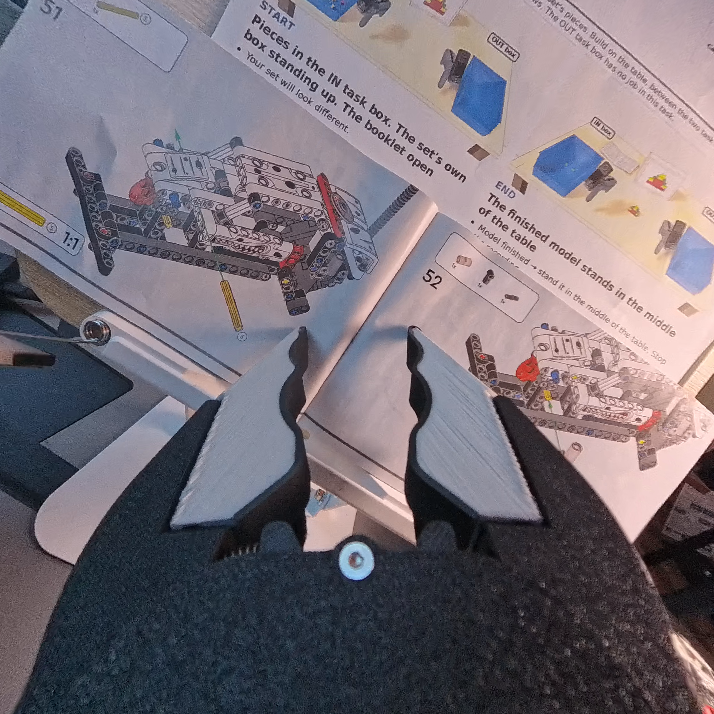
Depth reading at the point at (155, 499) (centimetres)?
6.5 cm
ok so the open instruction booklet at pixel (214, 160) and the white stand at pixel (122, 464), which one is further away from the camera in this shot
the white stand
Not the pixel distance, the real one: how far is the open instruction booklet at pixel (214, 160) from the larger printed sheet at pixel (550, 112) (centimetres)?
15.8 cm
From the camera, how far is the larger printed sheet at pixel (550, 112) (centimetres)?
14.6 cm
